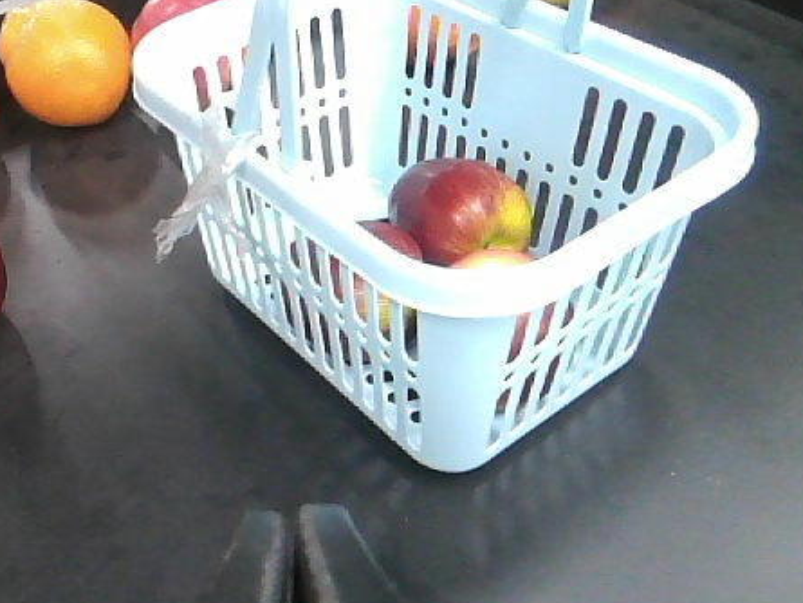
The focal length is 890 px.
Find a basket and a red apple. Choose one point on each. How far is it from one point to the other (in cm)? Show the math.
Basket: at (365, 64), depth ≈ 55.7 cm
Red apple: at (452, 203), depth ≈ 48.3 cm
Offset across the image ≈ 10.7 cm
Depth offset = 55.7 − 48.3 = 7.4 cm
Straight-line distance = √(offset across the image² + depth offset²) = √(10.7² + 7.4²) = 13.0 cm
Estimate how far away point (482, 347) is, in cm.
36.0
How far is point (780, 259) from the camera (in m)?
0.541
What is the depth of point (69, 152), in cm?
68.5
